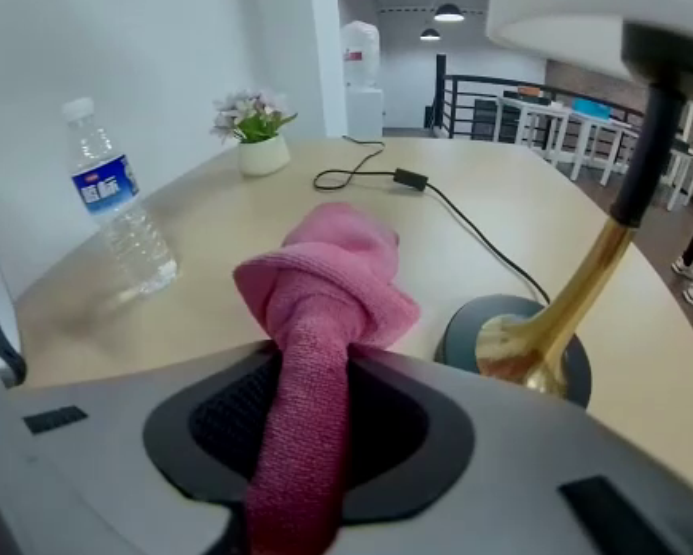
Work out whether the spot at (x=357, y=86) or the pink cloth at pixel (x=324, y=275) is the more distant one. The spot at (x=357, y=86)
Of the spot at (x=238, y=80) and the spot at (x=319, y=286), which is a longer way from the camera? The spot at (x=238, y=80)
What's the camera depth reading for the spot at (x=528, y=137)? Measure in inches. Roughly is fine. About 102 inches
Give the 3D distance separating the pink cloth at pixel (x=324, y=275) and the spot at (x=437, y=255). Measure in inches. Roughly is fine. About 9 inches
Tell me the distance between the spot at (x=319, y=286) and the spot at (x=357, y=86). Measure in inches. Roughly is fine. About 74 inches
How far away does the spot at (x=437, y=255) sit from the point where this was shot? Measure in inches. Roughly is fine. About 12 inches
